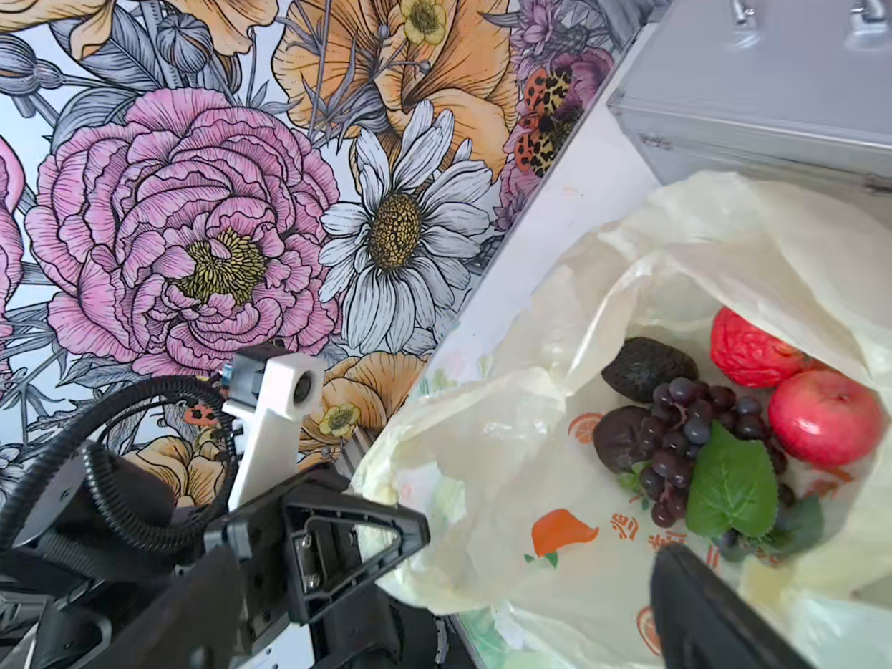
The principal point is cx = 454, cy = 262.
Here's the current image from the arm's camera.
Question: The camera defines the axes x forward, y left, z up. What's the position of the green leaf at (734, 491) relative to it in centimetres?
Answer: (33.4, -20.1, -12.6)

